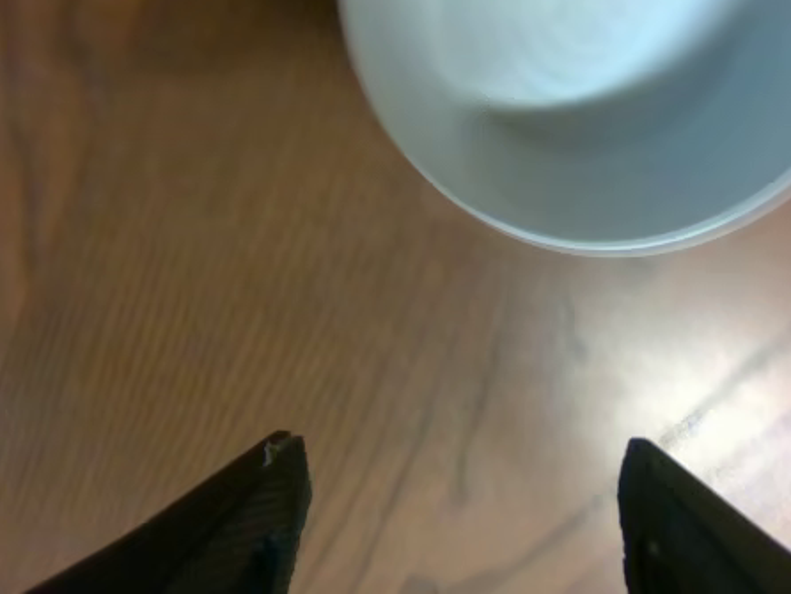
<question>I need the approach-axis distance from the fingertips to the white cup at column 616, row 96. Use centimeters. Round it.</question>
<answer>To be level with the white cup at column 616, row 96, the gripper must still advance 10 centimeters.</answer>
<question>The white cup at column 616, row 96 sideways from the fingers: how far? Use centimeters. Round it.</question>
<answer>Seen from the wrist camera, the white cup at column 616, row 96 is offset from the fingertips by 5 centimeters right.</answer>
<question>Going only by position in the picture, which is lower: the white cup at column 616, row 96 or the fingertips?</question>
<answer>In the picture, the fingertips appear lower than the white cup at column 616, row 96.</answer>
